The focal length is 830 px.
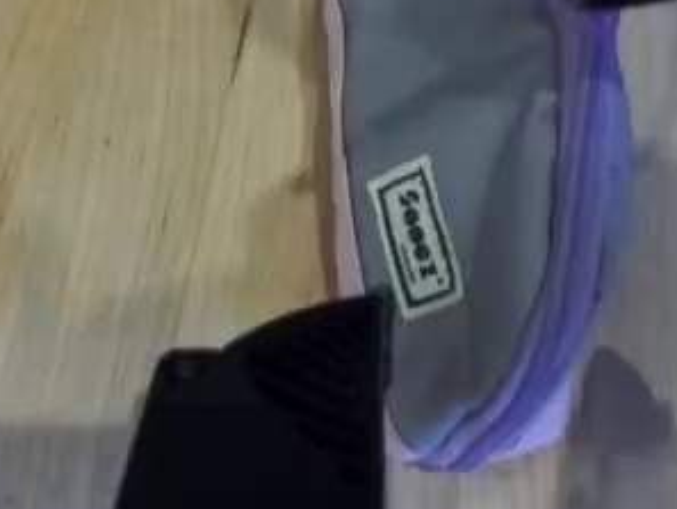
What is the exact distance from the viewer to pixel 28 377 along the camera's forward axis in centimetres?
24.4

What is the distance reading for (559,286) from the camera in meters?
0.201

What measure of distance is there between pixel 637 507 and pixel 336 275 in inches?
4.92

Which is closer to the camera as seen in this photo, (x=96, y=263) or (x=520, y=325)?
(x=520, y=325)

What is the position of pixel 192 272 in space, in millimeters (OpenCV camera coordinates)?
(-45, 6, 263)

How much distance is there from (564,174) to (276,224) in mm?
104

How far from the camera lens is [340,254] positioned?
0.264m

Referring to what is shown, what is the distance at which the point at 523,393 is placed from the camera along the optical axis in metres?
0.204

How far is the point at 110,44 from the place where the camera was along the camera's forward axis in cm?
28.2

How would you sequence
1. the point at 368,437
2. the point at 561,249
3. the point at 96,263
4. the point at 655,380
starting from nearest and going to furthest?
the point at 368,437, the point at 561,249, the point at 96,263, the point at 655,380

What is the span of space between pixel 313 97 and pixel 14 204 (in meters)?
0.102

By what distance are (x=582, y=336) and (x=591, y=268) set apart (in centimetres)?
1.7

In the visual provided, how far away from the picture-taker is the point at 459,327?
8.57 inches

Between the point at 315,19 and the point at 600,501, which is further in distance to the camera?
the point at 315,19

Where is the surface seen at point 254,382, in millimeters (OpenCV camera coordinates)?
(-15, 24, 155)

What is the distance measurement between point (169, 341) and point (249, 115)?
8.1 cm

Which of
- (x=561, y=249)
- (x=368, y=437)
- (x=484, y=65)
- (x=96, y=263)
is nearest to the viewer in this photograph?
(x=368, y=437)

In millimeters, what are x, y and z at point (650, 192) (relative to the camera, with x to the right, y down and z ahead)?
(117, -23, 305)

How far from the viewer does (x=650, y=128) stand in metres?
0.315

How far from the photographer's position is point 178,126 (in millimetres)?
277

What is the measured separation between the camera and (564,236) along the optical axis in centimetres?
20.1

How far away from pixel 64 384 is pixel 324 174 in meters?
0.105

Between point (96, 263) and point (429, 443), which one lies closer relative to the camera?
point (429, 443)
